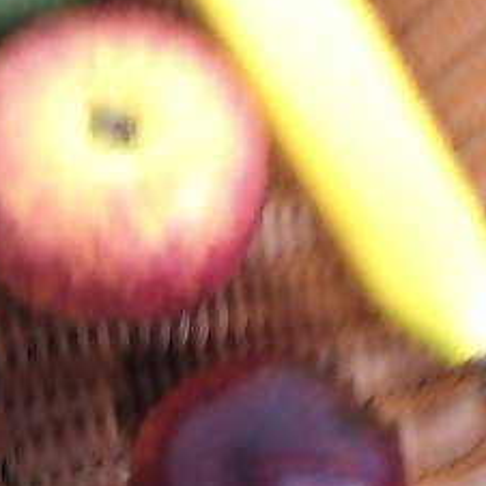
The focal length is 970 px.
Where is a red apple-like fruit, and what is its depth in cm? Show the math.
Position in the image: (108, 134)
Edge pixels: (110, 7), (110, 315)
Size in the image = 315 - 7 = 308 px
True size ~ 6.7 cm
Distance from the camera = focal length * true size / size in the image = 970 * 6.7 / 308 = 21.1 cm
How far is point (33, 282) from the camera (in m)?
0.21
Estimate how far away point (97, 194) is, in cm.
19.7
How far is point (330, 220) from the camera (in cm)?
24.7
